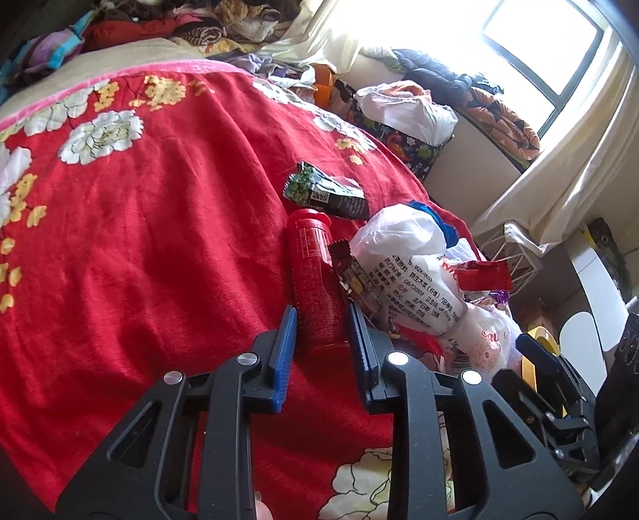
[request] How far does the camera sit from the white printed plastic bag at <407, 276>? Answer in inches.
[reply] 4.8 inches
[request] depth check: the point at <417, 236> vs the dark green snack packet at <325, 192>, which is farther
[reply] The dark green snack packet at <325, 192>
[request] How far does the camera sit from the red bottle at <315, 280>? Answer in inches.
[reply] 5.2 inches
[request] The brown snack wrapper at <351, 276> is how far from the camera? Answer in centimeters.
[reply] 13.0 centimeters
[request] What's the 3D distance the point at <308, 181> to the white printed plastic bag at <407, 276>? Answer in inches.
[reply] 4.3 inches
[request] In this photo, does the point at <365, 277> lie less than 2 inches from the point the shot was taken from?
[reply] Nope
